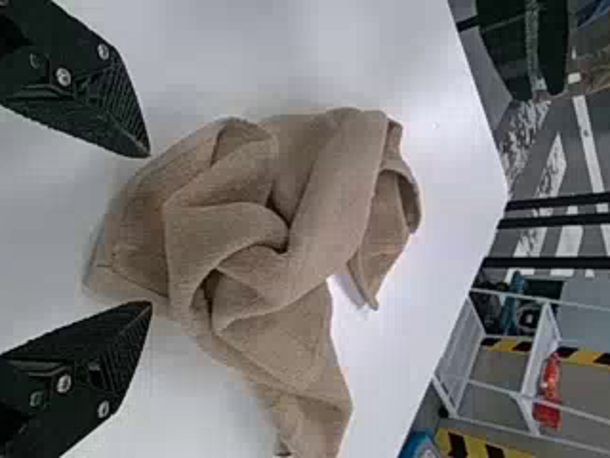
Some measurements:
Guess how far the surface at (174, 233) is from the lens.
about 23.7 centimeters
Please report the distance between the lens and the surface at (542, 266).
about 210.1 centimeters
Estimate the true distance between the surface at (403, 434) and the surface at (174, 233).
about 41.5 centimeters
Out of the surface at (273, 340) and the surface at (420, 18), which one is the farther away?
the surface at (420, 18)
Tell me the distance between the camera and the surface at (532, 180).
about 348.5 centimeters
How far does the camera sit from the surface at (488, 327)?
about 255.0 centimeters
